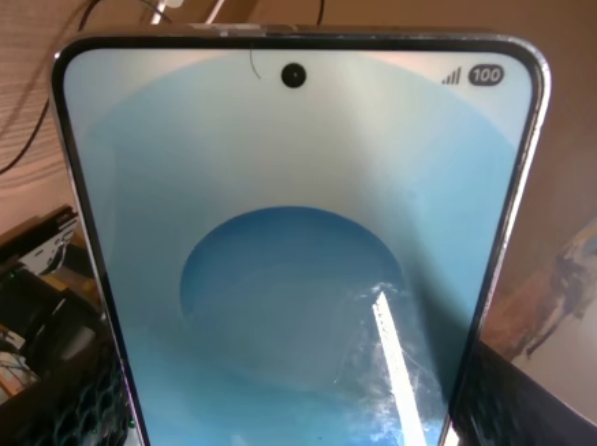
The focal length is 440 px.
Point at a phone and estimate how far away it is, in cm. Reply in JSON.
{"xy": [299, 160], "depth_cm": 6.9}
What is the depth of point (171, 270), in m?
0.078
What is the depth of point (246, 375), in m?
0.088
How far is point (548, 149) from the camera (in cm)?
82.4
